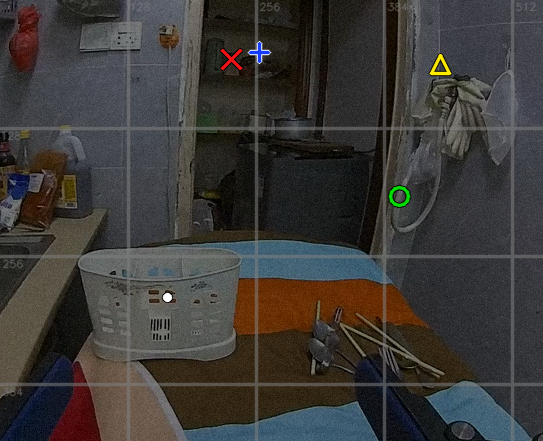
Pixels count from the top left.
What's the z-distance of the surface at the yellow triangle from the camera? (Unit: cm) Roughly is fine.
About 105 centimeters.

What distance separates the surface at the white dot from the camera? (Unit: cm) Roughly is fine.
About 35 centimeters.

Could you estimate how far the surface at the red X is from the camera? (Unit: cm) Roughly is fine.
About 212 centimeters.

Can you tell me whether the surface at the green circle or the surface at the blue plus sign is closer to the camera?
The surface at the green circle.

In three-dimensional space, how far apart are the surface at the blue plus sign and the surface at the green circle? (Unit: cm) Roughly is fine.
About 162 centimeters.

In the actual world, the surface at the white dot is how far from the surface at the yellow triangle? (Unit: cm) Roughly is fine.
About 119 centimeters.

